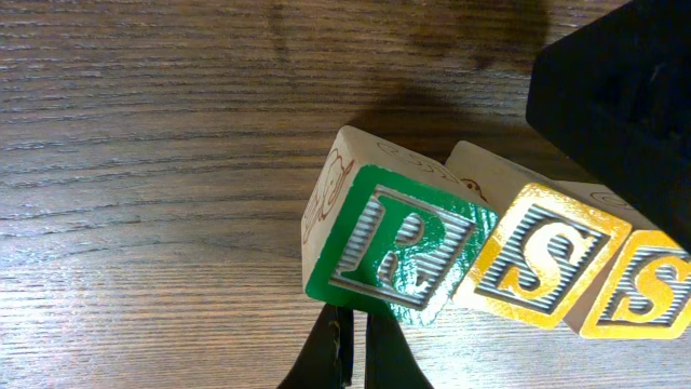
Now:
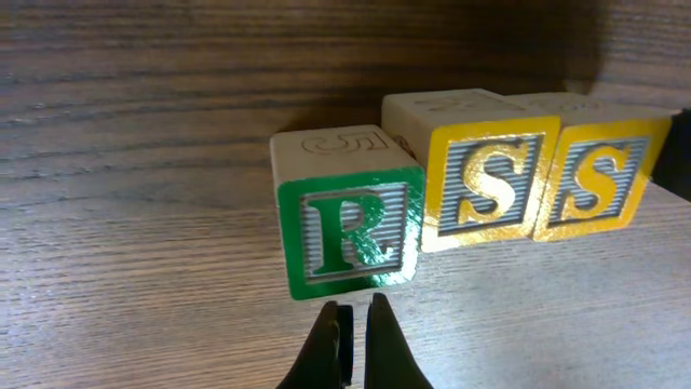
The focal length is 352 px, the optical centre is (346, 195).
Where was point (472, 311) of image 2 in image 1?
[530, 374]
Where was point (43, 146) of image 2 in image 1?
[149, 195]
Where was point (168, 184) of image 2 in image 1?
[253, 234]
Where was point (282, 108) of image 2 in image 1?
hidden
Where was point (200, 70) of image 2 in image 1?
[296, 133]
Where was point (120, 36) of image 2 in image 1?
[230, 101]
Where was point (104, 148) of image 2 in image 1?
[200, 199]
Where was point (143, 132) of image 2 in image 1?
[237, 186]
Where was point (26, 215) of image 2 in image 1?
[123, 255]
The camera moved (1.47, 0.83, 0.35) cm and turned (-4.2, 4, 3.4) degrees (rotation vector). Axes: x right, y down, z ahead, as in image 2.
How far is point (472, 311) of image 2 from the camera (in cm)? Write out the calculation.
Match in image 1: (530, 374)
Lens distortion: small
Corrected for the turn = (530, 374) rotated by (4.2, -4, -3.4) degrees = (503, 328)
Shift in x = 503 - 472 = 31 px
Pixels from centre = 503 - 346 = 157 px
Depth = (focal length · move right - pixels from centre · move ahead) / shift = (352 · 1.47 - 157 · 0.35) / 31 = (517.44 - 54.95) / 31 = 462.49 / 31 = 14.9 cm
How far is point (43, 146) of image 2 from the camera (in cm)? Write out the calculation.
Match in image 1: (149, 195)
Lens distortion: small
Corrected for the turn = (149, 195) rotated by (4.2, -4, -3.4) degrees = (115, 182)
Shift in x = 115 - 43 = 72 px
Pixels from centre = 115 - 346 = -231 px
Depth = (focal length · move right - pixels from centre · move ahead) / shift = (352 · 1.47 - (-231) · 0.35) / 72 = (517.44 - (-80.85)) / 72 = 598.29 / 72 = 8.3 cm
